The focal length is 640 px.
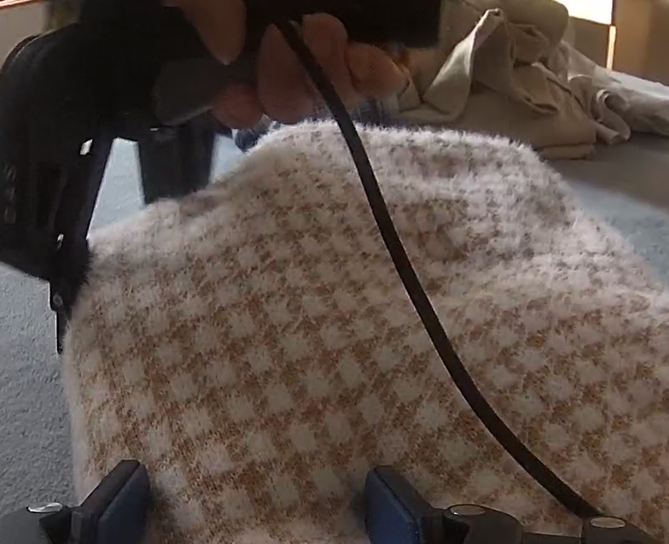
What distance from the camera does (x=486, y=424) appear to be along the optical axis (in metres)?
0.158

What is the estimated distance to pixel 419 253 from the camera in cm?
21.3

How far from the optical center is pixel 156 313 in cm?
18.1

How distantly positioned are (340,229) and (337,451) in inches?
3.08

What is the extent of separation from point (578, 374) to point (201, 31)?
0.497ft

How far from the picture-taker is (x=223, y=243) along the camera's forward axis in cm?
19.8

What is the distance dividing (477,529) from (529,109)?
495 mm

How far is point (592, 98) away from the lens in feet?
1.911

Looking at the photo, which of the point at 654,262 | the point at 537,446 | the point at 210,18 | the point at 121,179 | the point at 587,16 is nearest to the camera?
the point at 537,446

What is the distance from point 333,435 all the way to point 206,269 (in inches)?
2.59

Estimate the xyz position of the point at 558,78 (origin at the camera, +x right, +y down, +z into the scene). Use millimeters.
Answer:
(216, -186, 568)

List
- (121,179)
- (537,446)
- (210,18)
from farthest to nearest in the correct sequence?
(121,179) > (210,18) > (537,446)

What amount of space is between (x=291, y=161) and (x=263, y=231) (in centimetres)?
4.3

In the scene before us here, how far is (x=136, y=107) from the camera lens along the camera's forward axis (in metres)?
0.197

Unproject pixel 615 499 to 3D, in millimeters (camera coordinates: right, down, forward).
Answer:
(72, 54, 143)

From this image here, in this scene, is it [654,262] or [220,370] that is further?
[654,262]

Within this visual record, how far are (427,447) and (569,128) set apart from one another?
451 millimetres

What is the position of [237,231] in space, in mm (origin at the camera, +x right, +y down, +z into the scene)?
(-31, -13, 202)

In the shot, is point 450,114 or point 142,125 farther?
point 450,114

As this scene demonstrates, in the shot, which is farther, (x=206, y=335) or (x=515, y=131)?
(x=515, y=131)

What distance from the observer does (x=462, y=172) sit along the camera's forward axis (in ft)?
0.814

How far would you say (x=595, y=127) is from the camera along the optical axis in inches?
22.53

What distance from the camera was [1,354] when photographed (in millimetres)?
273
